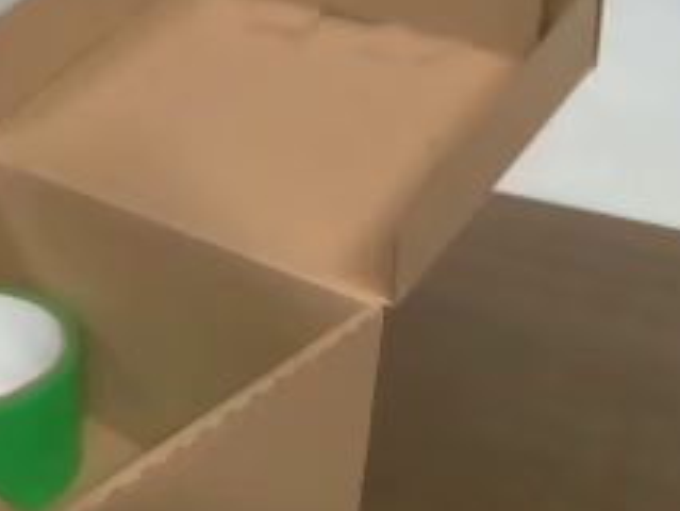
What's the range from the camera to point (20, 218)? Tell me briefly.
Approximately 15.2 inches.
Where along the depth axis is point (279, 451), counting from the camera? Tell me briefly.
Maybe 11.1 inches.
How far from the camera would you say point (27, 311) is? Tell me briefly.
Point (27, 311) sits about 14.5 inches away.
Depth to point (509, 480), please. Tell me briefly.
Maybe 16.0 inches.
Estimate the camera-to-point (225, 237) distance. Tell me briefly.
It's about 13.7 inches away.
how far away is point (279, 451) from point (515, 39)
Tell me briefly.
About 7.7 inches.
